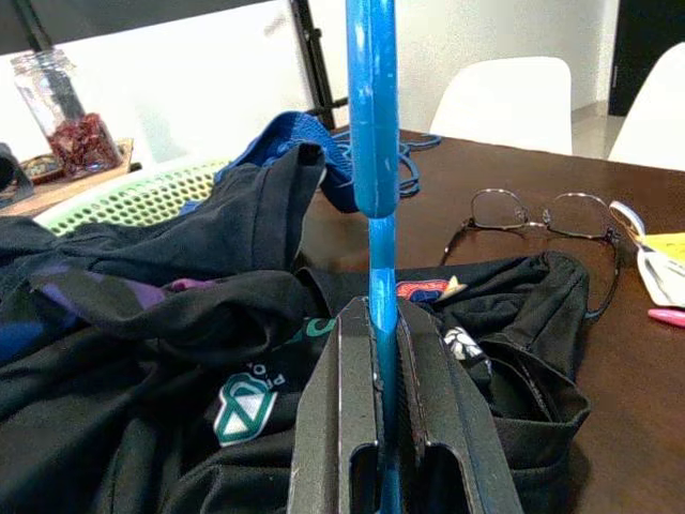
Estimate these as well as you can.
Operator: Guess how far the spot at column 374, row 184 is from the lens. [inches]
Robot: Roughly 3.3 in from the viewpoint.
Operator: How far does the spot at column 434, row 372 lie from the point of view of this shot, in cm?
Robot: Somewhere near 7.8 cm.
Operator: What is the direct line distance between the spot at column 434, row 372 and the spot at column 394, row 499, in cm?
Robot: They're about 2.9 cm apart.
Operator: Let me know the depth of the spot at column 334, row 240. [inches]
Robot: Its depth is about 18.4 in.
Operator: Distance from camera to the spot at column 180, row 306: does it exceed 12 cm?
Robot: yes
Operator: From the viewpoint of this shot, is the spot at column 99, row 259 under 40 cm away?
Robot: yes
